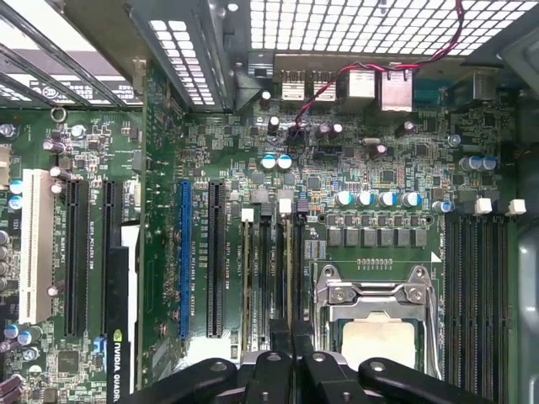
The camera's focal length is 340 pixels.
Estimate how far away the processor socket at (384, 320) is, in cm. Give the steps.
True size ≈ 7.5 cm
Endpoints: (315, 320), (437, 321)
Size in pixels = sqrt((437 - 315)^2 + (321 - 320)^2) = 122 px
Depth = focal length * true size / size in pixels = 340 * 7.5 / 122 = 20.9 cm
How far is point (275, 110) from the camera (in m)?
0.203
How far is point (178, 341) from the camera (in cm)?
18.4
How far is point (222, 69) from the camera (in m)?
0.150
